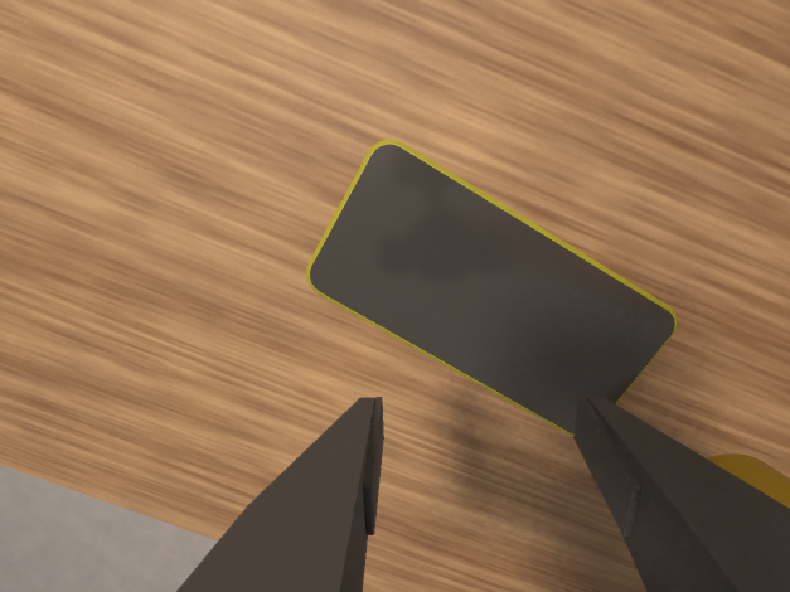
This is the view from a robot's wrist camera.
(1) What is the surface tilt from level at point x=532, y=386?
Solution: 0°
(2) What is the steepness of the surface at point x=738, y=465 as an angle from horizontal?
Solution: 82°
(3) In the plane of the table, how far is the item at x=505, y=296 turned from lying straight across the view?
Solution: 30°
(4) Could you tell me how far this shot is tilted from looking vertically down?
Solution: 17°
